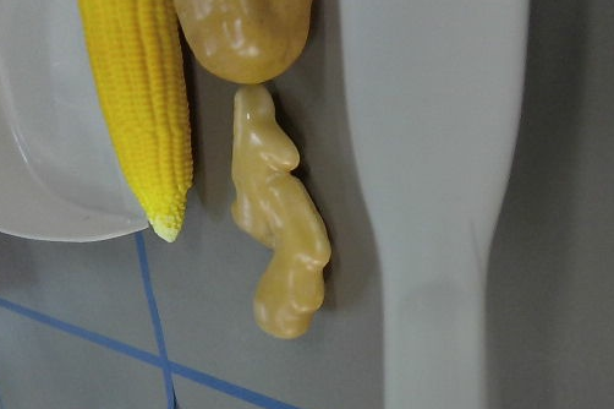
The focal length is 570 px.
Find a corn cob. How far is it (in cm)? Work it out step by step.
Location: (126, 4)
Edge pixels: (99, 99), (183, 82)
Size in pixels = sqrt((183 - 99)**2 + (99 - 82)**2) = 86 px
Real size ~ 4.5 cm
Distance = focal length * real size / size in pixels = 570 * 4.5 / 86 = 29.8 cm
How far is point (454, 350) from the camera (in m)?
0.137
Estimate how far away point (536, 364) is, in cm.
24.9
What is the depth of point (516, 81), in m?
0.155
